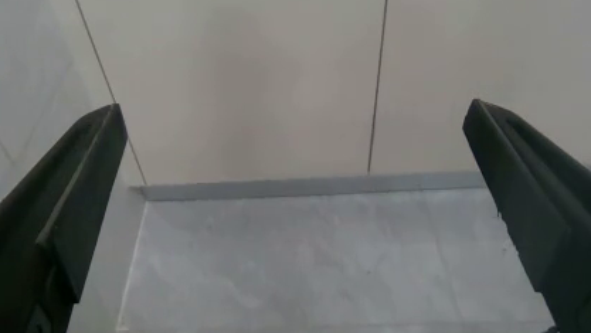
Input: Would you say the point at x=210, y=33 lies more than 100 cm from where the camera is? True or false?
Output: false
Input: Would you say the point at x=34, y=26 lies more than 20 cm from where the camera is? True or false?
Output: true
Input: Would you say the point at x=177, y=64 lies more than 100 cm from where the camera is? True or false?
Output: false
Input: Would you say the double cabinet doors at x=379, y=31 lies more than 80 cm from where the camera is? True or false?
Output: false
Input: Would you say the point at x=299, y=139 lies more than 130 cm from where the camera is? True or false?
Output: false
